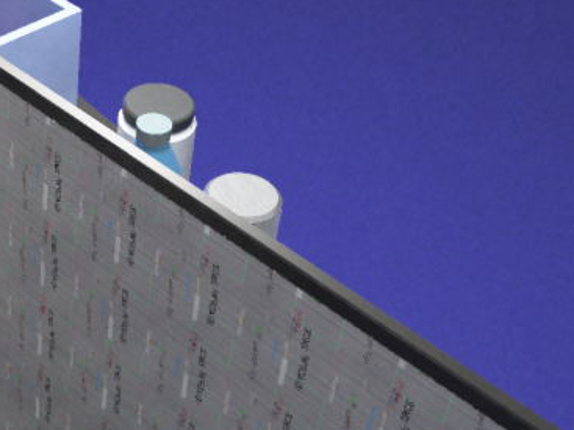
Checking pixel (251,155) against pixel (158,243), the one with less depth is pixel (158,243).
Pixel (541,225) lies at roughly 2388 millimetres from the camera.
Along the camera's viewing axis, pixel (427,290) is 2193 millimetres out.
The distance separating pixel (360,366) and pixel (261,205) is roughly 505 millimetres.
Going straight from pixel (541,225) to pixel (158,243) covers 1898 millimetres.
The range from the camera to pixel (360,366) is 512 millimetres.
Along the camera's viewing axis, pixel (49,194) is 612 millimetres out.
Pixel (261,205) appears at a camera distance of 1009 millimetres.
